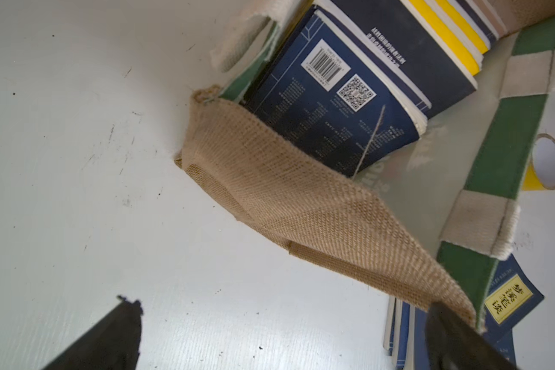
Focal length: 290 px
- what correction lines the end effector up with the dark blue book at x=323, y=98? horizontal and vertical
a. 0.036 m to the right / 0.015 m up
b. 0.036 m to the left / 0.015 m up
- a. 0.036 m to the right / 0.015 m up
- If the end effector travels 0.083 m straight along where it's pointed, does it stop short of the dark blue book at x=323, y=98?
a. No
b. Yes
- b. Yes
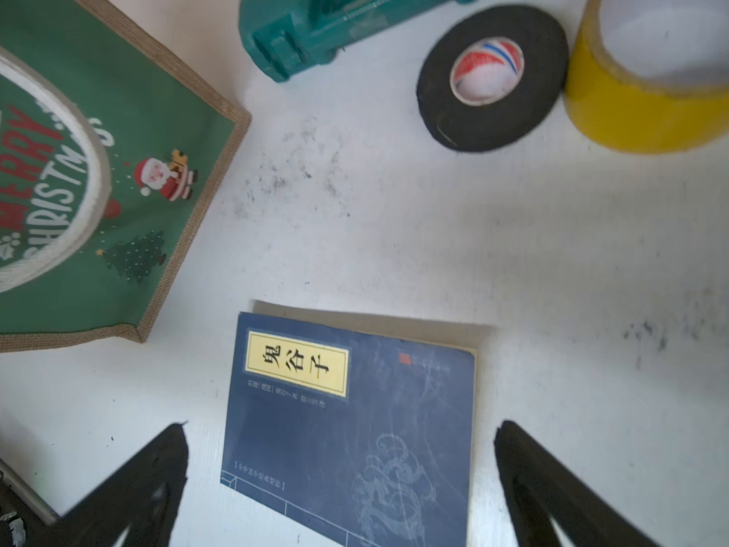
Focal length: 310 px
- what correction lines the end effector up with the yellow tape at x=632, y=115? horizontal and vertical
a. 0.147 m to the left / 0.083 m up
b. 0.147 m to the right / 0.083 m up
c. 0.147 m to the left / 0.083 m down
d. 0.147 m to the right / 0.083 m down
- b. 0.147 m to the right / 0.083 m up
- If the end effector travels 0.095 m straight along where it's pointed, does it stop short of the book at x=349, y=434?
a. No
b. Yes
- a. No
